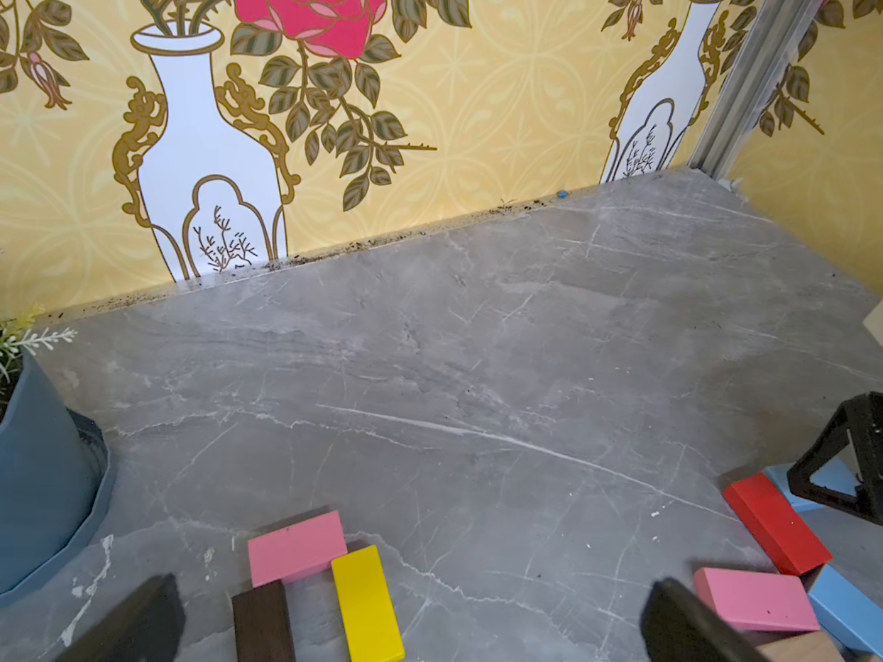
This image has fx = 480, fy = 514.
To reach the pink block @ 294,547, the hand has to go left.
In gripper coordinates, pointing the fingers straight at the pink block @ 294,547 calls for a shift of 6.9 centimetres to the left and 16.4 centimetres down.
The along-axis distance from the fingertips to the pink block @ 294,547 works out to 15.1 centimetres.
